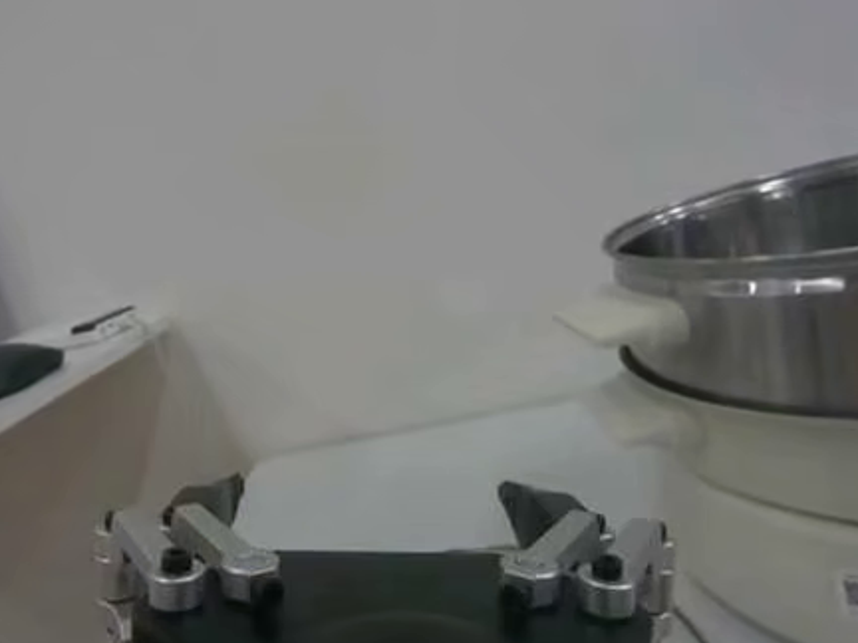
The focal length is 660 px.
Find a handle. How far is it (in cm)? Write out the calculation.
Pixel: (620, 318)
Endpoints: (555, 316), (686, 316)
Size in pixels = 686 − 555 = 131 px
Real size ≈ 7.4 cm
Depth = focal length × real size / size in pixels = 660 × 7.4 / 131 = 37.3 cm
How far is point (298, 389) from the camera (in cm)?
80.1
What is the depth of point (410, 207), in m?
0.728
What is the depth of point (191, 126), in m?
0.756
